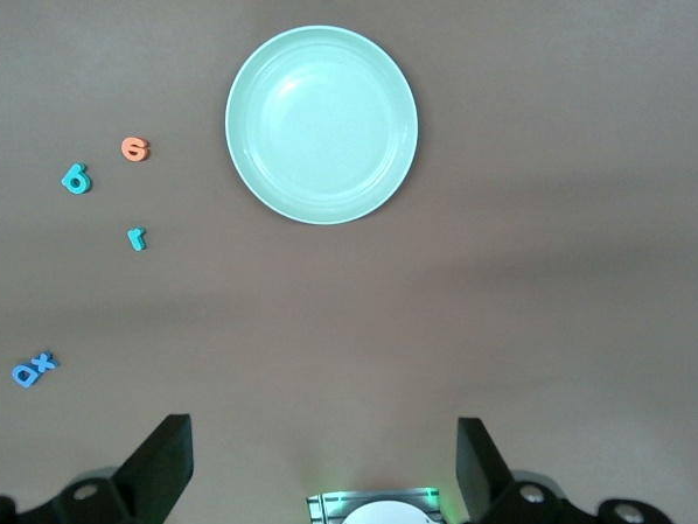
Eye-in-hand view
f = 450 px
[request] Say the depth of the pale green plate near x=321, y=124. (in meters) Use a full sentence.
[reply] The estimated depth of the pale green plate near x=321, y=124 from the camera is 0.485 m.
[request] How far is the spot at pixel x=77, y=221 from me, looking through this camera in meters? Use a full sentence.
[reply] The camera sees the spot at pixel x=77, y=221 at a depth of 0.535 m.
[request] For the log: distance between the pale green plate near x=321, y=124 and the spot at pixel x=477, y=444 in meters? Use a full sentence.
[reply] A straight line from the pale green plate near x=321, y=124 to the spot at pixel x=477, y=444 would be 0.416 m long.
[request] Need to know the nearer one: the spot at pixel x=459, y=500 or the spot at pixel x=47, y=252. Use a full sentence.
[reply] Of the spot at pixel x=459, y=500 and the spot at pixel x=47, y=252, nearest the camera position is the spot at pixel x=47, y=252.
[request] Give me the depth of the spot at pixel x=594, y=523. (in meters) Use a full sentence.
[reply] The depth at the spot at pixel x=594, y=523 is 0.098 m.
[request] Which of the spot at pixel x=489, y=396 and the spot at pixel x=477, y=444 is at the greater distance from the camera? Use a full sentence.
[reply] Between the spot at pixel x=489, y=396 and the spot at pixel x=477, y=444, the object deeper in the scene is the spot at pixel x=489, y=396.
